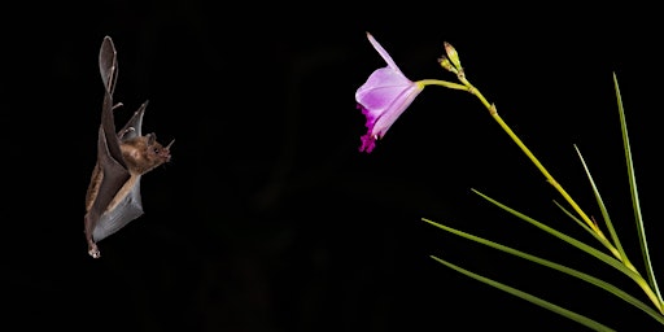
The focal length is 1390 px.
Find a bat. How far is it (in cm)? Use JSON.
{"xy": [118, 164], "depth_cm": 72.4}
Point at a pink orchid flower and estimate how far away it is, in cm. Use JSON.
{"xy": [384, 97], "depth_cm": 73.1}
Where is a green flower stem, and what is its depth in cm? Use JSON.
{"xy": [441, 83], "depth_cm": 69.0}
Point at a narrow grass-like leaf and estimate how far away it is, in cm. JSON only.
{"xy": [576, 245], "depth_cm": 70.6}
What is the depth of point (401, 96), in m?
0.729
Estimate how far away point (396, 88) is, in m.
0.729
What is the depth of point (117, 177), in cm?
73.6
